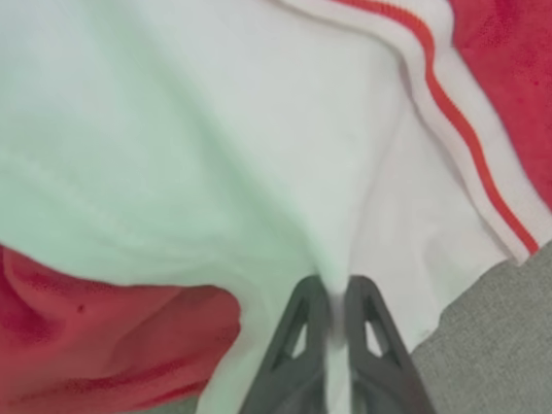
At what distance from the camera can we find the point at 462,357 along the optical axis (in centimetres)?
16.5

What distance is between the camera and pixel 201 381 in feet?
0.427

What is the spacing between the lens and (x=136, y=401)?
4.96 inches

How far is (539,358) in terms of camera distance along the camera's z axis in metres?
0.175

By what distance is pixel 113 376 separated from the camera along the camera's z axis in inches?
4.87

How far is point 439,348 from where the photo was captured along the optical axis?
0.162 meters

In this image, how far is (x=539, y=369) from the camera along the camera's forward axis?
0.575ft
